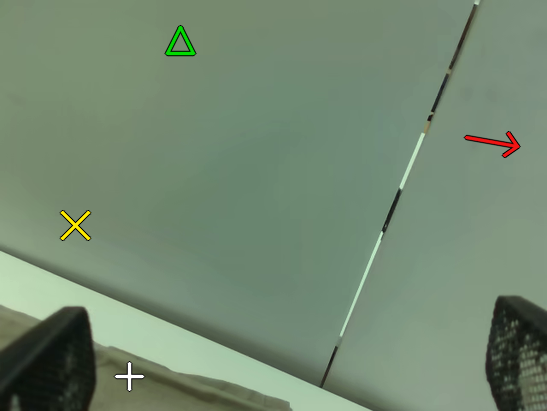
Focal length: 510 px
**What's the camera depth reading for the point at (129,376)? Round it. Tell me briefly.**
That's 46 centimetres.

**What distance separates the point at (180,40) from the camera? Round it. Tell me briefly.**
Depth: 42 centimetres.

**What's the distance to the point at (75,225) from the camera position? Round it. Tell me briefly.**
That's 53 centimetres.

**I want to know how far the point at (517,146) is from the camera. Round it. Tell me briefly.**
It's roughly 38 centimetres from the lens.

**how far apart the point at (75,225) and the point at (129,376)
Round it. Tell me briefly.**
~17 centimetres

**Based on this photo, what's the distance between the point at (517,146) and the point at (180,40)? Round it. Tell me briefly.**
Estimated: 27 centimetres.

